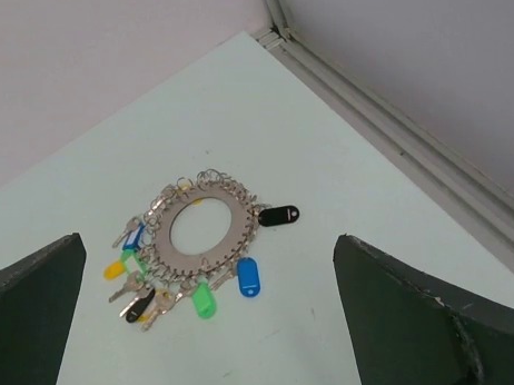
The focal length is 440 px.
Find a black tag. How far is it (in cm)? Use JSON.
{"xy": [285, 214], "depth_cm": 51.3}
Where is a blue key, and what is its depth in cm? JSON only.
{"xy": [247, 272], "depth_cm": 48.8}
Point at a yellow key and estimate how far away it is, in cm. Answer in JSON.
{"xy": [116, 268], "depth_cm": 58.0}
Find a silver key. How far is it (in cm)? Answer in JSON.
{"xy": [134, 283], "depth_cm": 55.1}
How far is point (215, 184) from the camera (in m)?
0.60
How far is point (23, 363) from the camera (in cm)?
10.2
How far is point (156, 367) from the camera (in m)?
0.47
